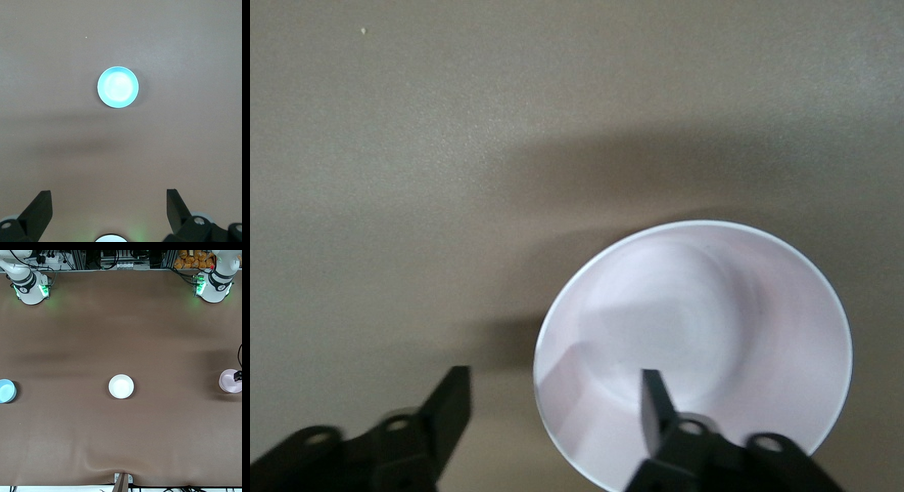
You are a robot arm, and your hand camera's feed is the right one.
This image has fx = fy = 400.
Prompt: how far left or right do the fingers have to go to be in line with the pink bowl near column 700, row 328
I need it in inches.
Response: right: 2.6

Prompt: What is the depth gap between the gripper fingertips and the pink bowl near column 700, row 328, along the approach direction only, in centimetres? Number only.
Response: 2.5

